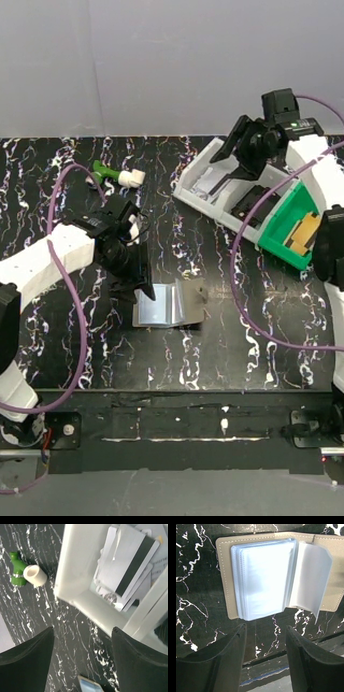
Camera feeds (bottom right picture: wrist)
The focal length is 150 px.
Sideways distance, fingertips to the open card holder at pixel (289, 573)?
Answer:
Something like 1.1 inches to the right.
Give the along-axis distance from the fingertip plane to the open card holder at pixel (289, 573).
Answer:
The open card holder at pixel (289, 573) is 2.4 inches ahead.
